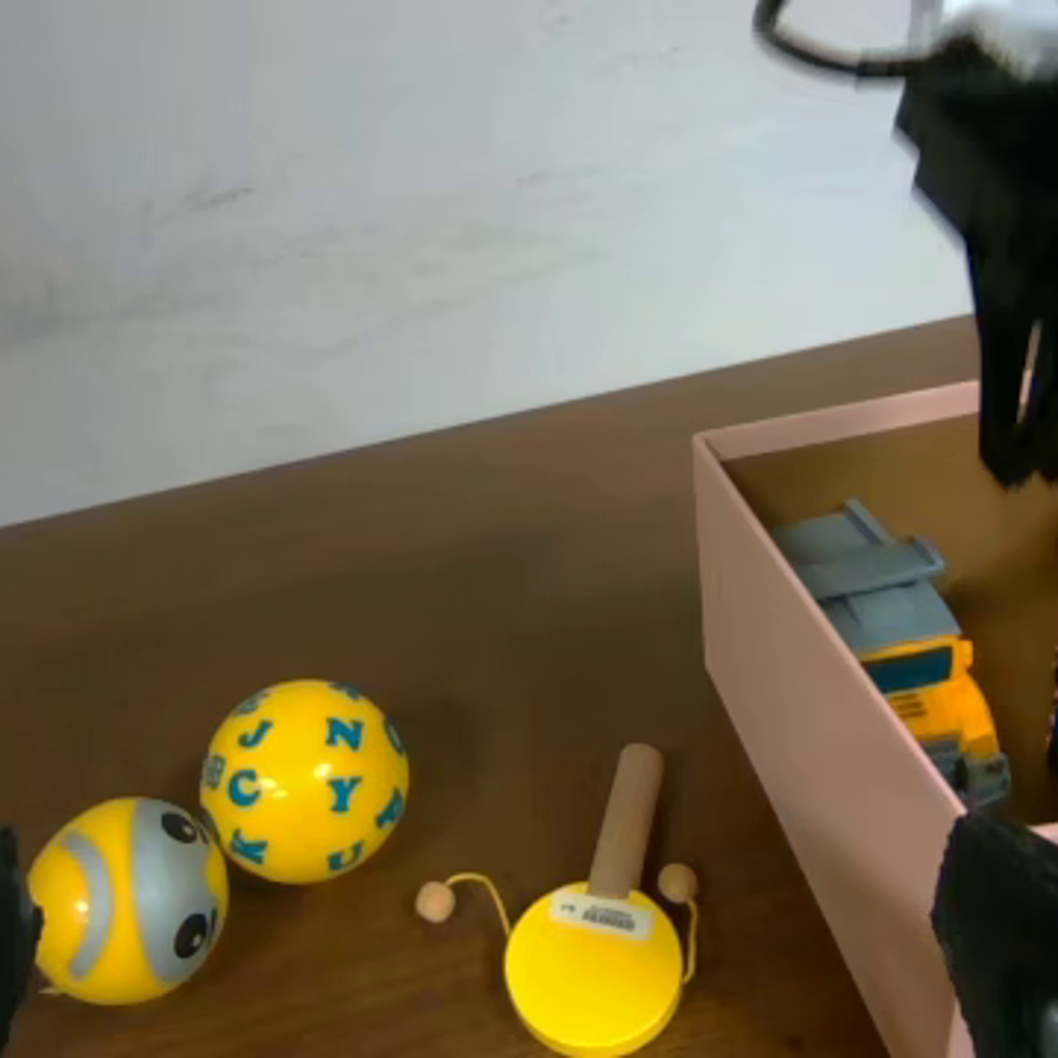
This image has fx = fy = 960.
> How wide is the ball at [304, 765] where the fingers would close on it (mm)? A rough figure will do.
61 millimeters
